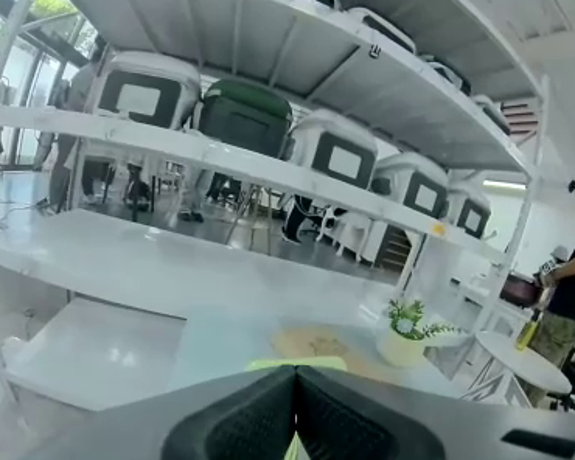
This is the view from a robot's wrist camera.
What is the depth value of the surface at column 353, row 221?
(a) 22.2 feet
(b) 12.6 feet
b
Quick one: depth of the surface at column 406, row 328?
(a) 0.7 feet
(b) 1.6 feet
b
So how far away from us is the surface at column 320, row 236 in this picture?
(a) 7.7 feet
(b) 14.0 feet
b
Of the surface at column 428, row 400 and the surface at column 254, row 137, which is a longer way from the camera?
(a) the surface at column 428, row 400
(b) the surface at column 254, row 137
b
